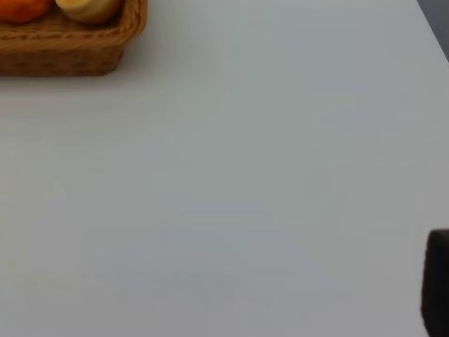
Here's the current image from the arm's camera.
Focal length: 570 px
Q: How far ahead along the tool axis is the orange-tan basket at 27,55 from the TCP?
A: about 396 mm
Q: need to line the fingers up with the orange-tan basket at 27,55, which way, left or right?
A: left
